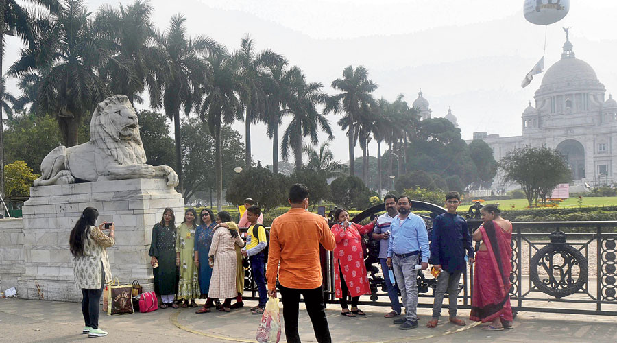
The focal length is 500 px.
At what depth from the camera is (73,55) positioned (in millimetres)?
22719

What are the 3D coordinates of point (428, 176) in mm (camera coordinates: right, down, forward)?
(10753, 462, 44844)

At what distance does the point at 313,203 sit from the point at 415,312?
21.8 m

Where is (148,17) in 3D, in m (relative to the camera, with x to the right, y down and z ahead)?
(-7.96, -7.65, 24.80)

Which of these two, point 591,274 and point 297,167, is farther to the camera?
point 297,167

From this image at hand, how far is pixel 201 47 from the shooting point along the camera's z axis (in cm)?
2780

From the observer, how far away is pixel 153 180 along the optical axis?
786 centimetres

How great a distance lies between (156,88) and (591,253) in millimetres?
20247

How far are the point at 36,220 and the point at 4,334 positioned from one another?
273 cm

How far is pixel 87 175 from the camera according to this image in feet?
26.9

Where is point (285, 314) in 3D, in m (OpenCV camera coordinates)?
(-0.20, 1.24, 4.33)

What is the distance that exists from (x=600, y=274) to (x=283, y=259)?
4135mm

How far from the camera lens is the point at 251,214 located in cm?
668

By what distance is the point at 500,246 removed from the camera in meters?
5.67

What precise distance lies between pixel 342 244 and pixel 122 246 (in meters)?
3.50

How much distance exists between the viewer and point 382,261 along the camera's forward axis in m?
6.42

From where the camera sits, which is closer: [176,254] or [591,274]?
[176,254]

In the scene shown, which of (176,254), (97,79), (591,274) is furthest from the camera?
(97,79)

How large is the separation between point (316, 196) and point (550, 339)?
22.3 m

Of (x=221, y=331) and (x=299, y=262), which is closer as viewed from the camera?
(x=299, y=262)

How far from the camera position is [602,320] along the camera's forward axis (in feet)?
19.2

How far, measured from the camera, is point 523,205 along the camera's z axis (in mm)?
33875

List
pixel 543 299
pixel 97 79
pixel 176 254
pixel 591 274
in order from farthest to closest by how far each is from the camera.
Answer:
pixel 97 79 > pixel 591 274 > pixel 176 254 > pixel 543 299
